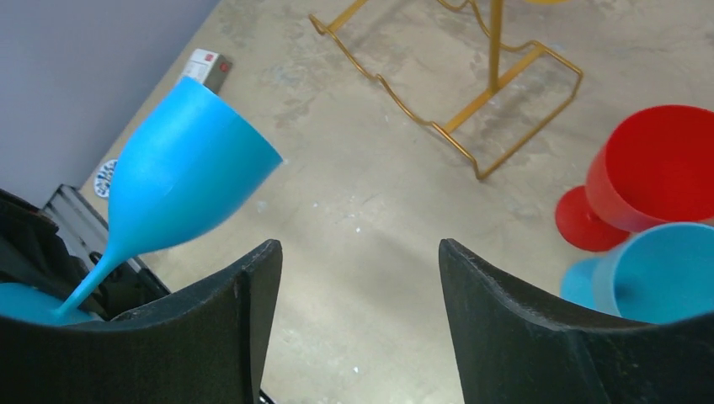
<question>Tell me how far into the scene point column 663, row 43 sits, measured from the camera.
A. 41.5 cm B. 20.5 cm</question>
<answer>A.</answer>
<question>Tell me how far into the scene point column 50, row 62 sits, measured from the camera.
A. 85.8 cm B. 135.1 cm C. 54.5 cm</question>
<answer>C.</answer>
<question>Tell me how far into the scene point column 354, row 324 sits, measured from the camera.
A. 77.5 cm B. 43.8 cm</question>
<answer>B.</answer>
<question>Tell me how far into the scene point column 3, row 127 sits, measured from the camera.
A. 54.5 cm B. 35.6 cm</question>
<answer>A.</answer>
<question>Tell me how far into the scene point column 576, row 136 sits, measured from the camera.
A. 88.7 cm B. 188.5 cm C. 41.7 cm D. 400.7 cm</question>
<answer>C.</answer>
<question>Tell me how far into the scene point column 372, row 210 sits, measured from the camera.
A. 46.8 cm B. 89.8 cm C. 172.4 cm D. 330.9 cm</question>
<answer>A.</answer>
